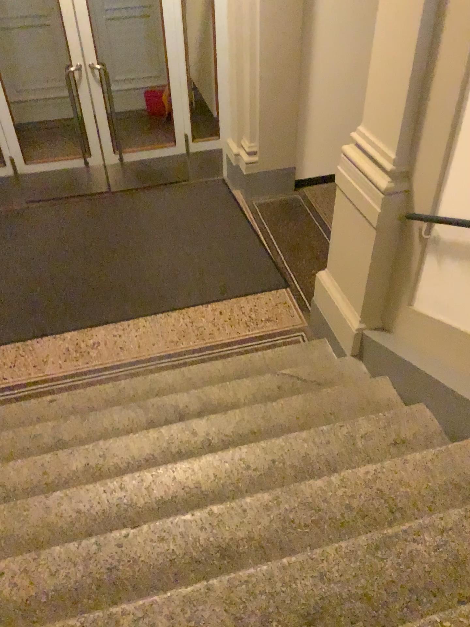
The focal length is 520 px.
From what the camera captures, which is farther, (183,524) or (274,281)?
(274,281)

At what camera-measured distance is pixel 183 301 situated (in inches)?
161

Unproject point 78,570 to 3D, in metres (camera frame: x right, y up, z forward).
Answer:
(-0.55, -0.94, 1.85)

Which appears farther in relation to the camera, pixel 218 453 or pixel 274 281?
pixel 274 281

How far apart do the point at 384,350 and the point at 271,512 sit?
3.97 ft

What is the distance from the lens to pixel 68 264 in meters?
4.47

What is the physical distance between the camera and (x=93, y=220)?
499cm

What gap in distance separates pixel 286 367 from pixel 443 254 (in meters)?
1.19

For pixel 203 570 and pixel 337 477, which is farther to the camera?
pixel 337 477

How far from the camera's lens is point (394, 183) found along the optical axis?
2561 mm

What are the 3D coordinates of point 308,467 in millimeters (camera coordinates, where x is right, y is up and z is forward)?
(326, -705, 2279)

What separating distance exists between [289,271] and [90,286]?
64.5 inches

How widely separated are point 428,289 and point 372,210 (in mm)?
502

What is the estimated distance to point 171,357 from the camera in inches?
142

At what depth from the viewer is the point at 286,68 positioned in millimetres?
4695

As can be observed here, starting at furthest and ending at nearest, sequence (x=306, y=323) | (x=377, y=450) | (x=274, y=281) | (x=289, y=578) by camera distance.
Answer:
(x=274, y=281) > (x=306, y=323) > (x=377, y=450) > (x=289, y=578)

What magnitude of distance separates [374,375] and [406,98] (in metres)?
1.48

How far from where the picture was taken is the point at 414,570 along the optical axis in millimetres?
1663

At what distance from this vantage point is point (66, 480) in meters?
2.40

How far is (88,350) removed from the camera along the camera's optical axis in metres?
3.73

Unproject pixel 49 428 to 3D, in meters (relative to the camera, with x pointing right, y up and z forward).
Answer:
(-1.03, -0.68, 2.89)

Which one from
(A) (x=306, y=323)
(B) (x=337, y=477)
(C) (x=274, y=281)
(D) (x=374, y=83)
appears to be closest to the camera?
(B) (x=337, y=477)

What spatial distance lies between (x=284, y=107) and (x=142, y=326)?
2.54 meters
